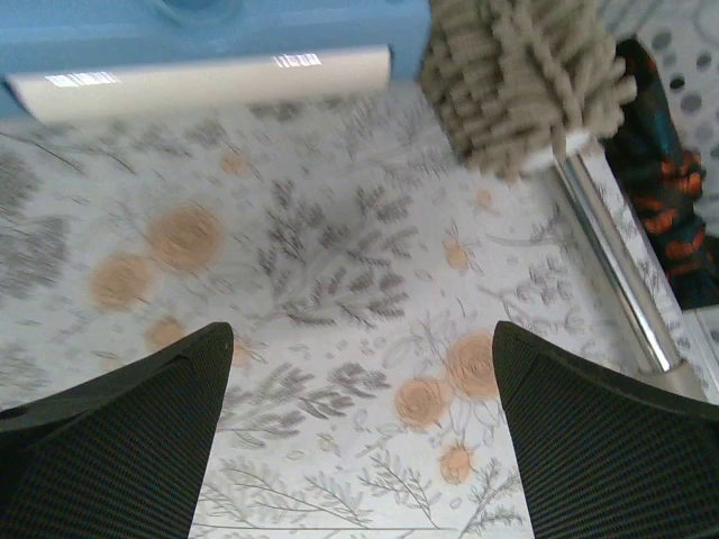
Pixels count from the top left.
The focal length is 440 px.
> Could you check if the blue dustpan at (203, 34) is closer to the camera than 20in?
yep
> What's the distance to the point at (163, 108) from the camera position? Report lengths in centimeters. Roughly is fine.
The depth is 25cm.
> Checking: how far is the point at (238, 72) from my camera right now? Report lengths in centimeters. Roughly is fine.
Somewhere near 24cm.
